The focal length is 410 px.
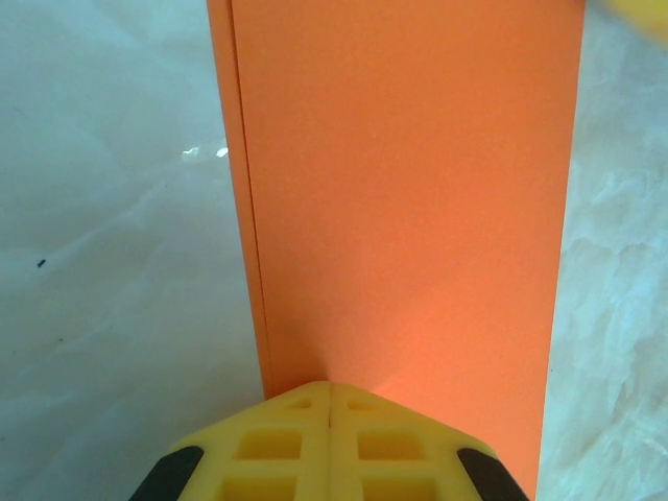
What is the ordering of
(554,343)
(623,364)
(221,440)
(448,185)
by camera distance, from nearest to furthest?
(221,440) < (448,185) < (554,343) < (623,364)

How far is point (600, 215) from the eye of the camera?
0.133 meters

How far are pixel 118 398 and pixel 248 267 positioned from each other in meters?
0.032

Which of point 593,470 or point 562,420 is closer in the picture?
point 562,420

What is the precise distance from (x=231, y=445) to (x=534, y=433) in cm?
12.4

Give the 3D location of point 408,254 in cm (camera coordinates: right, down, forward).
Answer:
(1.9, 0.0, 9.6)

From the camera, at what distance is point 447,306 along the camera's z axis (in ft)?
0.350

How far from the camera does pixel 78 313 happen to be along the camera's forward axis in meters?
0.065

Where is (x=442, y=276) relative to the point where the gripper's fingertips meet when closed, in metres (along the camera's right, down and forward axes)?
(0.028, -0.029, 0.009)

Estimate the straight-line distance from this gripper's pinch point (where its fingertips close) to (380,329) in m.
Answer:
0.021

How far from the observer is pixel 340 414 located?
75mm

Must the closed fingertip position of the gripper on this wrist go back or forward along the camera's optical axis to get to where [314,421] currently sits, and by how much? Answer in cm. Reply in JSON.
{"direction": "back", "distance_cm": 2.2}

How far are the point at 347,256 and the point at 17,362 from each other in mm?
60

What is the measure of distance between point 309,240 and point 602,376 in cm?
14.5

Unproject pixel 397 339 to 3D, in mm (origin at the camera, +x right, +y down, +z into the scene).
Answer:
(17, 21, 101)

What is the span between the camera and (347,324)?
92mm

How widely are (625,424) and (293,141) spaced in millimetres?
200

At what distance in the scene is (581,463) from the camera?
0.554 feet

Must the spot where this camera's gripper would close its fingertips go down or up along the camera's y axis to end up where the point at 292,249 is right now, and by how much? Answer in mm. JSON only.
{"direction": "up", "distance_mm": 35}

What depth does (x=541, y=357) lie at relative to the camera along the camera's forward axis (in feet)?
0.442

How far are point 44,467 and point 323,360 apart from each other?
0.053m

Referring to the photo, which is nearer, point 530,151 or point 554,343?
point 530,151

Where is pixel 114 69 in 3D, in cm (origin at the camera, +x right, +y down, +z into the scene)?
(-3.2, -2.7, 6.0)

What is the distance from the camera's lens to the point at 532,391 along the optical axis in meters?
0.137

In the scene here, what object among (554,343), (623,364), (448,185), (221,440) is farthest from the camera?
(623,364)

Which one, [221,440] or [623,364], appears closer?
[221,440]

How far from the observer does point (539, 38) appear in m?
0.100
